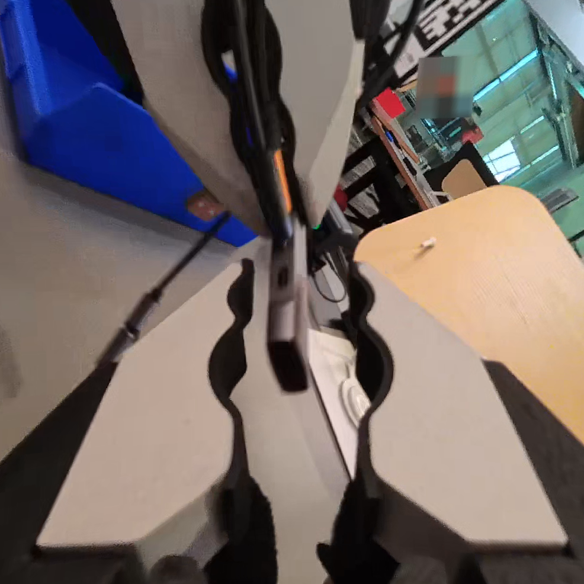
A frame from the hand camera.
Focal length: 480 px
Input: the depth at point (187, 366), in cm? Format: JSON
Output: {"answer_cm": 9}
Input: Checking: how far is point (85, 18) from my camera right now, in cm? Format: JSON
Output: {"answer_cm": 14}
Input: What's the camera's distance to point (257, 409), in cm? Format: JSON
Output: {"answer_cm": 45}
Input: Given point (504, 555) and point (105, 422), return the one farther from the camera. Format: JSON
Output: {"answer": "point (105, 422)"}
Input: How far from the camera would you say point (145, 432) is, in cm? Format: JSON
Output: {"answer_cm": 8}
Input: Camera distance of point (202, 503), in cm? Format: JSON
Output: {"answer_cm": 7}
